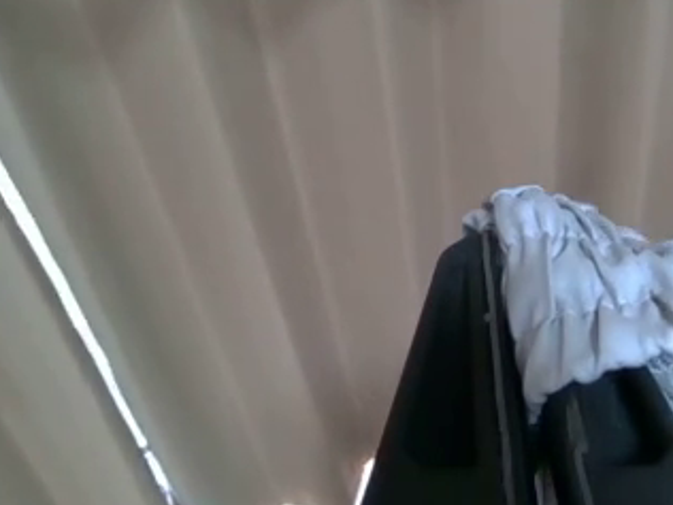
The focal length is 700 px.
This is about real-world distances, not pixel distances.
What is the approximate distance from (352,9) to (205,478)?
2.085 feet

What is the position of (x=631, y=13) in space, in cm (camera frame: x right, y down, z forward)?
(36.5, -29.9, 83.1)

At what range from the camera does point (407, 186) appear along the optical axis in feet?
2.796

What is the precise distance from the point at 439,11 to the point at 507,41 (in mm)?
99

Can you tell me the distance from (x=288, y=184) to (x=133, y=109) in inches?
7.03

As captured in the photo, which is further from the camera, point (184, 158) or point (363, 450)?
point (363, 450)

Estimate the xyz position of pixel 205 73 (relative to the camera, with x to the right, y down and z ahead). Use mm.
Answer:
(-122, -169, 696)

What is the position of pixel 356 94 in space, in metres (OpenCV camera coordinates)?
(0.023, -0.170, 0.766)

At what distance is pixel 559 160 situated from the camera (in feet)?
2.989

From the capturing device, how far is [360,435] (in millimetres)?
1044

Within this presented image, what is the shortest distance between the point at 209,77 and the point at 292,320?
1.056ft

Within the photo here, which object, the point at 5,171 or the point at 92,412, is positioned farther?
the point at 92,412

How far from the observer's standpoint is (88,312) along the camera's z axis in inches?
30.72

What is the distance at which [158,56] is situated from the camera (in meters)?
0.674

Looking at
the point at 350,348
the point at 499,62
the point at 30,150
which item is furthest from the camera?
the point at 350,348

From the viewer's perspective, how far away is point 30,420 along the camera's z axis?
33.02 inches

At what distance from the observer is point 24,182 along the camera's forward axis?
689 mm

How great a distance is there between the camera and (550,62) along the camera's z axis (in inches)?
32.59

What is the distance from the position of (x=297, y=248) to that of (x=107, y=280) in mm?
206

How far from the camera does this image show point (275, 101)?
740 millimetres

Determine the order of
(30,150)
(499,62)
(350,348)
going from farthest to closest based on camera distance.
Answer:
(350,348) → (499,62) → (30,150)

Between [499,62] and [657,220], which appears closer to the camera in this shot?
[499,62]

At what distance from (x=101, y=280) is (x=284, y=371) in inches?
10.38
